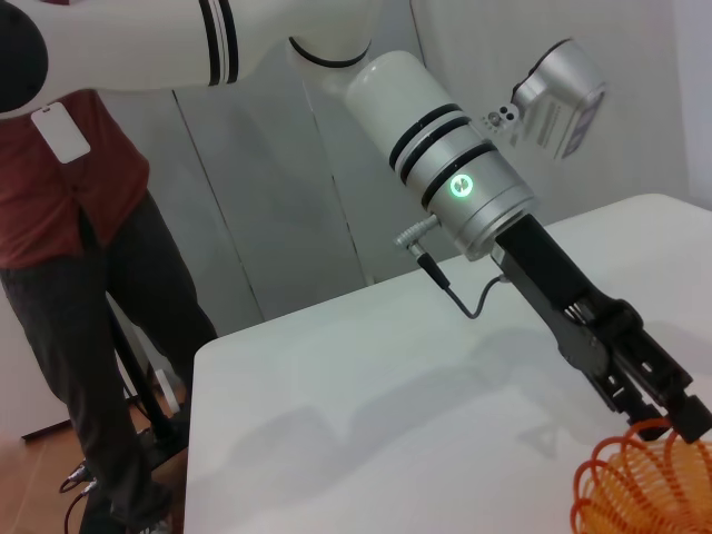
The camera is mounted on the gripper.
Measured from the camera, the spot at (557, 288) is 40.5 cm away.
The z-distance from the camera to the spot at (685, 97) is 81.1 cm.
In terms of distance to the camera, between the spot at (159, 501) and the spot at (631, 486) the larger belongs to the spot at (159, 501).
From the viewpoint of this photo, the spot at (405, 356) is 66.3 cm away.
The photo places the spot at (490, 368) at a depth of 61.0 cm.
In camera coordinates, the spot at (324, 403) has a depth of 62.4 cm.
